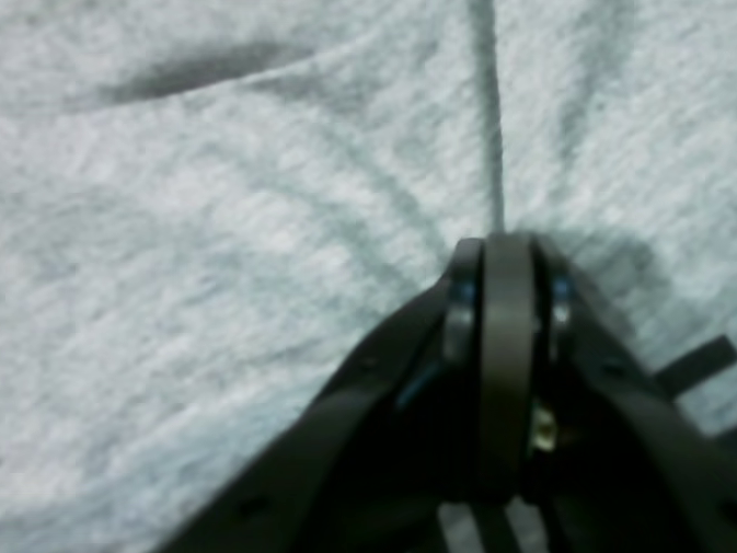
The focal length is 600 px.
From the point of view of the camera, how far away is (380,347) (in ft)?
0.30

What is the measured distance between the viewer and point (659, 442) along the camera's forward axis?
0.213ft

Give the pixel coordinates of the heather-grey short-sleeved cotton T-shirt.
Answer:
(125, 275)

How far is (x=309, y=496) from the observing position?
0.07 m

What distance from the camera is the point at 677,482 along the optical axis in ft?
0.19

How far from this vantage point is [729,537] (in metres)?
0.05

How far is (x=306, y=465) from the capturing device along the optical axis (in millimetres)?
71

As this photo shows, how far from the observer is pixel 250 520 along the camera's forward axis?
0.209 feet

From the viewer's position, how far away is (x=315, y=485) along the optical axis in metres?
0.07
